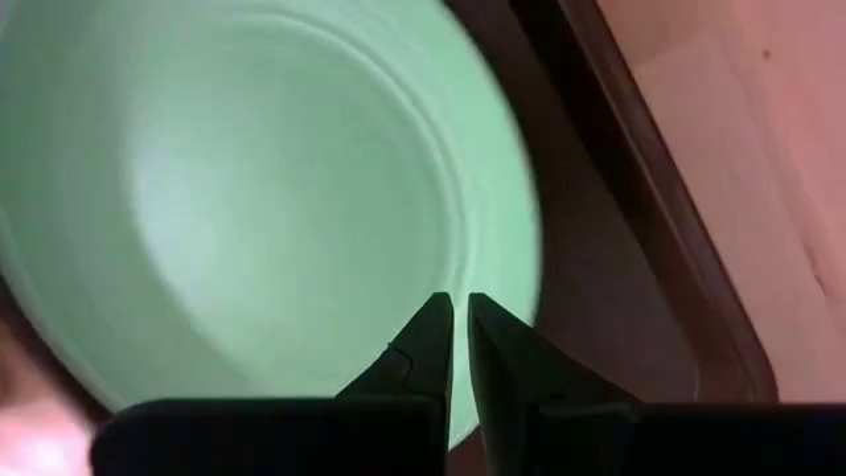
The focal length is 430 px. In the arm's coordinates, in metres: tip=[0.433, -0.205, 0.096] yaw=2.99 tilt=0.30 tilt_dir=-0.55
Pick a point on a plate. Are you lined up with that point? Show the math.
Plate: at (266, 173)
Where the gripper would land: (500, 246)
Offset right in the image ≈ -0.109 m
Offset up in the image ≈ 0.029 m
Image right, in the arm's axes = (cos(yaw), sin(yaw)) = (cos(2.99), sin(2.99)) = (-0.989, 0.151)
Image up, in the arm's axes = (-sin(yaw), cos(yaw)) = (-0.151, -0.989)
Move = offset right × image right + offset up × image up = -0.109 × (-0.989, 0.151) + 0.029 × (-0.151, -0.989) = (0.103, -0.045) m
Goal = tip + move = (0.433, -0.205) + (0.103, -0.045) = (0.536, -0.250) m
Distance to move = √(0.103² + (-0.045)²) = 0.112 m
Lined up (within 0.02 m)? 0.112 ≥ 0.02, so no
